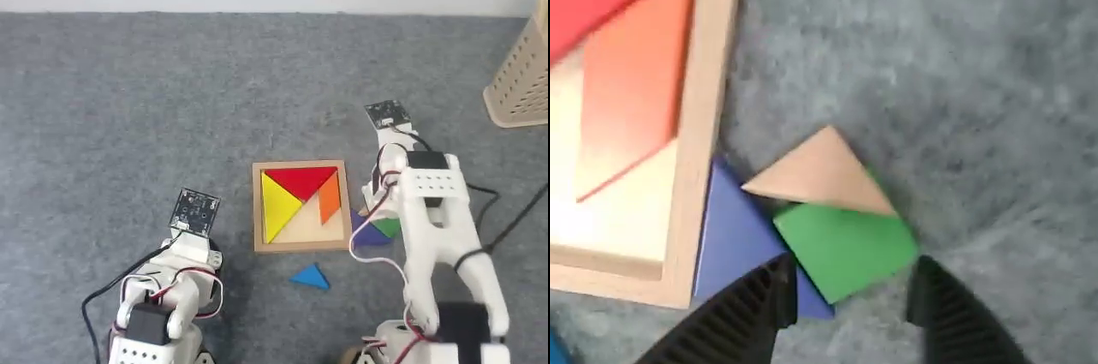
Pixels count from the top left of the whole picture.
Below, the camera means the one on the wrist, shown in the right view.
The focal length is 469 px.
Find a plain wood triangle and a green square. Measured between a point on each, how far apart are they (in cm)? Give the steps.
Plain wood triangle: pixel (822, 176), depth ≈ 14.0 cm
Green square: pixel (845, 247), depth ≈ 14.9 cm
Difference across the image ≈ 2.4 cm
Depth difference = 14.9 − 14.0 = 0.9 cm
Distance = √(difference across the image² + depth difference²) = √(2.4² + 0.9²) = 2.6 cm
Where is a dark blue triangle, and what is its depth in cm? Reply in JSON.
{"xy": [734, 240], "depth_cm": 14.8}
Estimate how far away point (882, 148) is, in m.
0.15
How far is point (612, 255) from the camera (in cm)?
15.3
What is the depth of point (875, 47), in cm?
13.8
